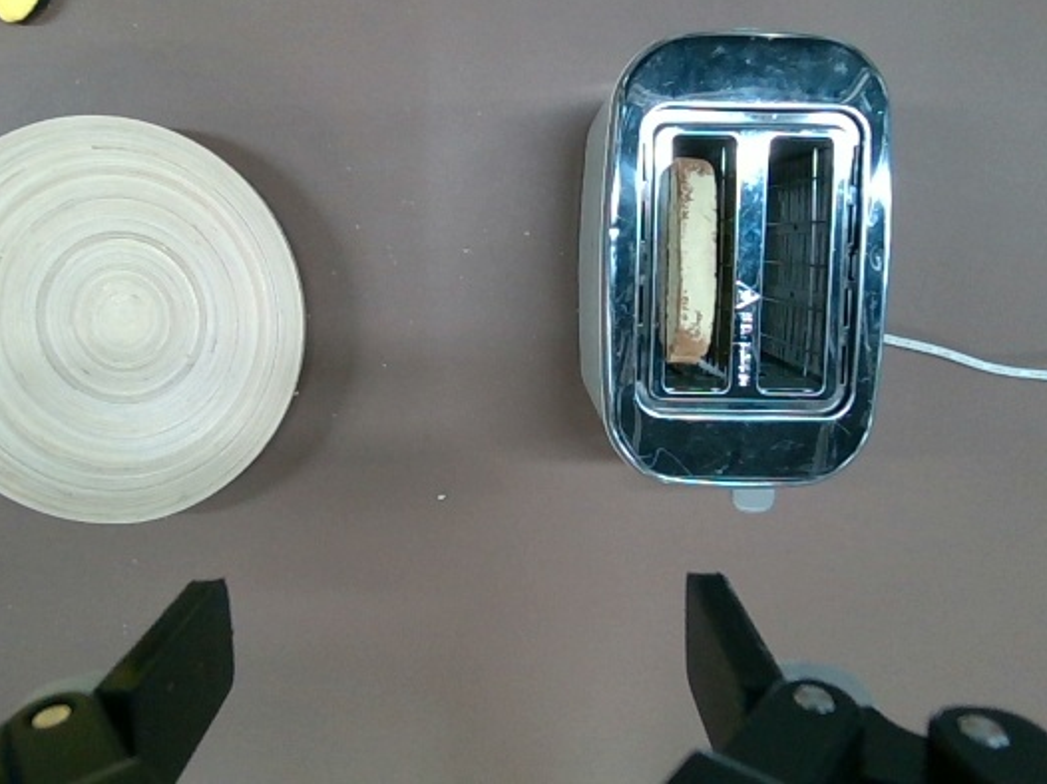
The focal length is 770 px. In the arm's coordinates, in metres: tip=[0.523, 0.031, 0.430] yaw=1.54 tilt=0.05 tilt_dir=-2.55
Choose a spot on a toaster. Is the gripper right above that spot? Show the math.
Toaster: at (737, 186)
Where the gripper would land: (507, 344)
Gap right in the image ~ 0.128 m
Gap up in the image ~ 0.105 m
Image right, in the arm's axes = (cos(yaw), sin(yaw)) = (cos(1.54), sin(1.54)) = (0.031, 1.000)
Image up, in the arm's axes = (-sin(yaw), cos(yaw)) = (-1.000, 0.031)
Move = gap right * image right + gap up * image up = 0.128 * (0.031, 1.000) + 0.105 * (-1.000, 0.031) = (-0.101, 0.131) m
Goal = tip + move = (0.523, 0.031) + (-0.101, 0.131) = (0.422, 0.162) m
Length of the move = sqrt((-0.101)**2 + 0.131**2) = 0.165 m
Lined up (within 0.02 m)? 0.165 >= 0.02, so no
